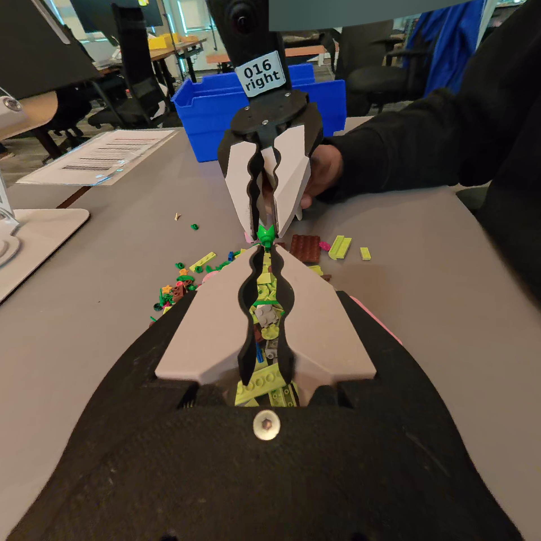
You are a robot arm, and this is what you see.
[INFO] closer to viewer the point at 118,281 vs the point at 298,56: The point at 118,281
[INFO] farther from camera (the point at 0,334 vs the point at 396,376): The point at 0,334
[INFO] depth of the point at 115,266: 26.3 cm
